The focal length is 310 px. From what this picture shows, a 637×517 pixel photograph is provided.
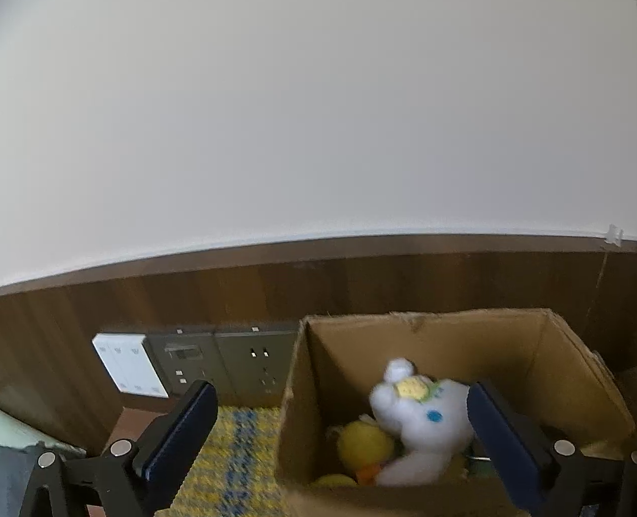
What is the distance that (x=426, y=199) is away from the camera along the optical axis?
0.269 m

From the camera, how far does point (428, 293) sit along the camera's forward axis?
0.256 meters

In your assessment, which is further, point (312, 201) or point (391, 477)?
point (312, 201)

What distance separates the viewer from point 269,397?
0.316 meters

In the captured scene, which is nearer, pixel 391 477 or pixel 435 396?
pixel 391 477

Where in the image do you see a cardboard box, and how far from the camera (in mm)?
(396, 508), 125 mm

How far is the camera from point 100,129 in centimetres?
24.9

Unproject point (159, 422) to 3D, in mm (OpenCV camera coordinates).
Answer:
(-48, 46, 73)

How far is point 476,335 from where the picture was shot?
24.1cm

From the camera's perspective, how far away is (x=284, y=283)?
0.857 feet

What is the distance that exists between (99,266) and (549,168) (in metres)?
0.504

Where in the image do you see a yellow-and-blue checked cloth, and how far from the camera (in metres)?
(225,513), 0.215 metres

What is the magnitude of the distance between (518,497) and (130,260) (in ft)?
1.221

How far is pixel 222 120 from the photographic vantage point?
24.9 cm

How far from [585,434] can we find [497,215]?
22.0cm

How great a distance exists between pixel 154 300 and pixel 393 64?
308mm

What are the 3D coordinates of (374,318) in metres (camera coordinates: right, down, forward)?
(0.046, 0.049, 0.249)

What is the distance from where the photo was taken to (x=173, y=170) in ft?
0.879

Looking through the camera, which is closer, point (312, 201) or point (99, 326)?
point (312, 201)
